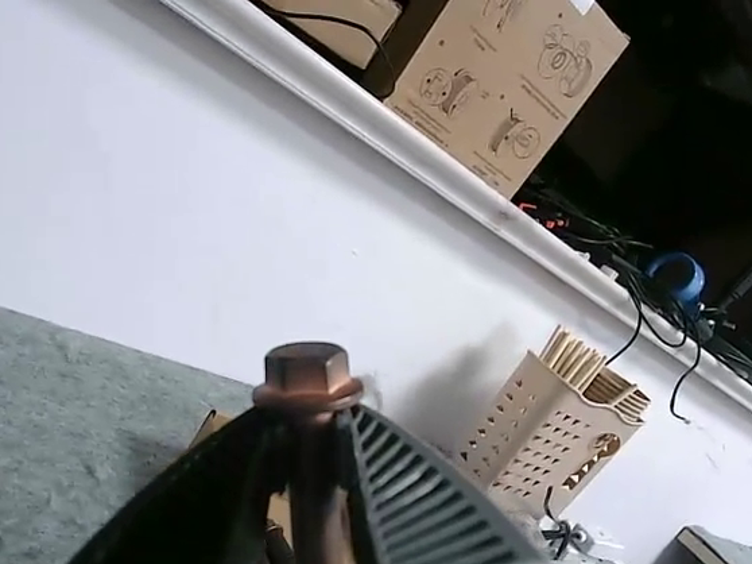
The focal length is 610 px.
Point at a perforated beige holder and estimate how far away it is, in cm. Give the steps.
Position in the image: (551, 424)
Endpoints: (499, 392), (600, 469)
Span in the image = √((600 - 499)² + (469 - 392)²) = 127 px
True span ≈ 12.3 cm
Distance = focal length × true span / span in the image = 610 × 12.3 / 127 = 59.1 cm
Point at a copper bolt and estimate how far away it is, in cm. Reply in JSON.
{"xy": [307, 466], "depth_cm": 11.4}
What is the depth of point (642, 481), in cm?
83.3
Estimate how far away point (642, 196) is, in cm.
82.7
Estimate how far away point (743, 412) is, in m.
0.849
